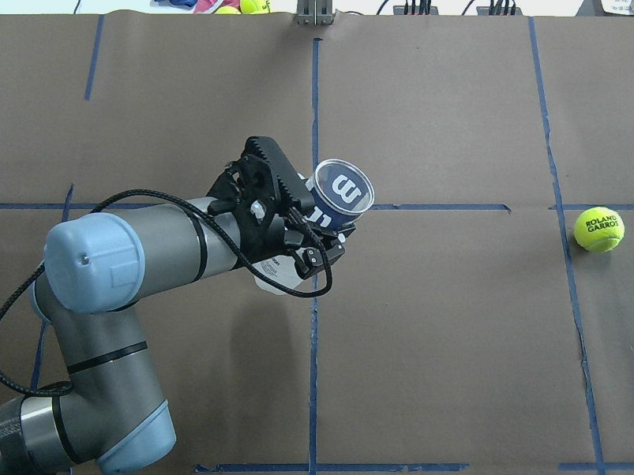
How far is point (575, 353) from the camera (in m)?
0.817
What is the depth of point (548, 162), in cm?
93.2
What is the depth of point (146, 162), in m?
0.927
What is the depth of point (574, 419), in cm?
78.5
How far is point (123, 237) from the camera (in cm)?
43.1
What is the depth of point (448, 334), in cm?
82.2
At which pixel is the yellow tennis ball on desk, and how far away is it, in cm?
(251, 1), 111.6 cm
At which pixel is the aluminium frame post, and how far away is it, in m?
(315, 6), 0.992 m
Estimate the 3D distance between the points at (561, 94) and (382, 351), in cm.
56.9
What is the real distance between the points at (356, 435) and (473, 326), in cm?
23.7
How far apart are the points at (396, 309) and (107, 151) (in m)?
0.550
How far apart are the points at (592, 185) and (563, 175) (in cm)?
4.9
